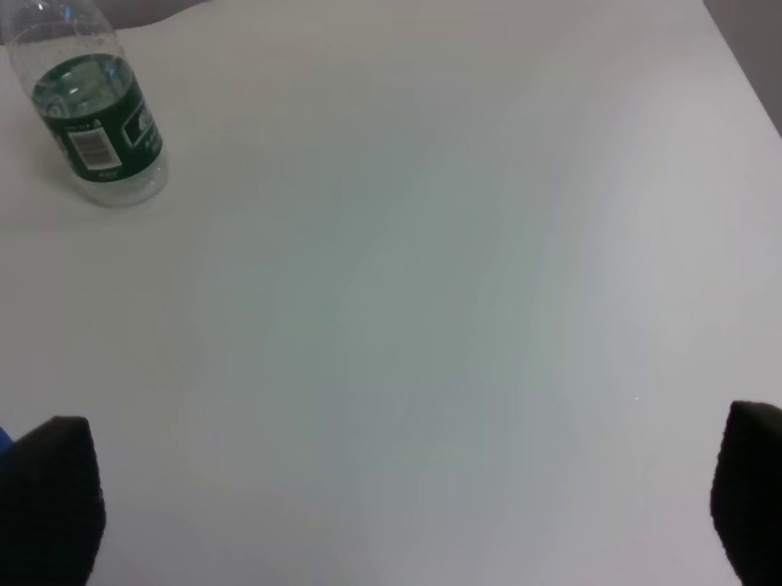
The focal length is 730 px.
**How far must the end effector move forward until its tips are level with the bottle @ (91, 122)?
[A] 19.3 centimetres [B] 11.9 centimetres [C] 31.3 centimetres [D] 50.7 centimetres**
C

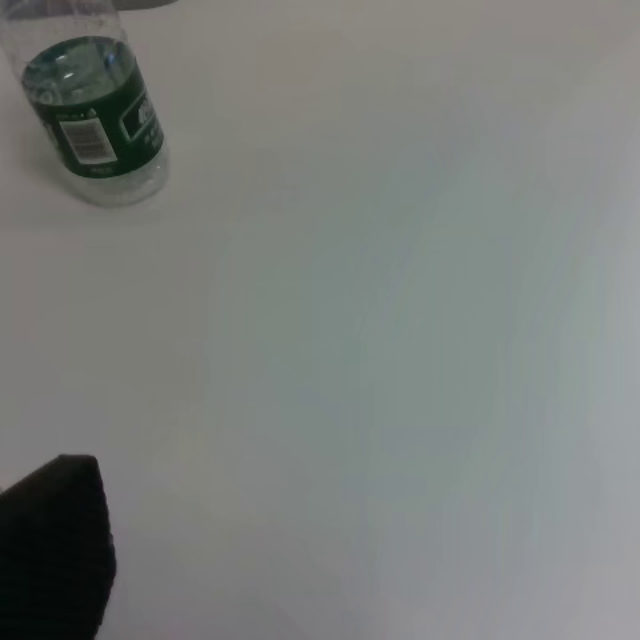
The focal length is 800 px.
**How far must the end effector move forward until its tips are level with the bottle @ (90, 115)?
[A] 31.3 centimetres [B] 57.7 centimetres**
A

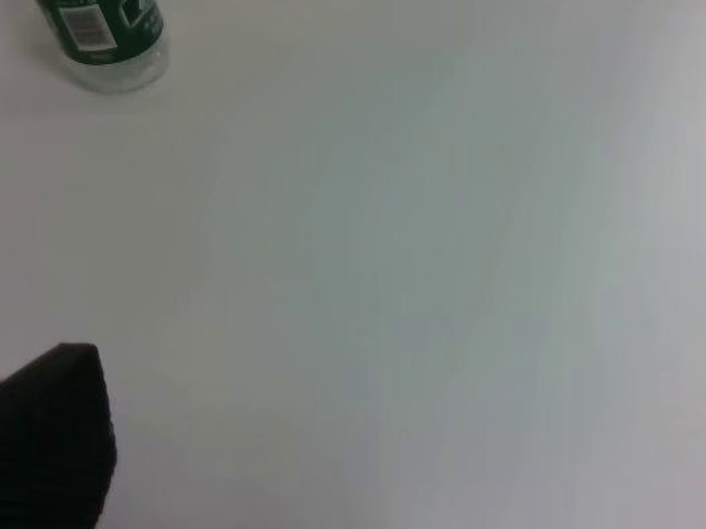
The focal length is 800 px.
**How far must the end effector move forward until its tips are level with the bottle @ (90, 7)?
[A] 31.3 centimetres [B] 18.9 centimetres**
A

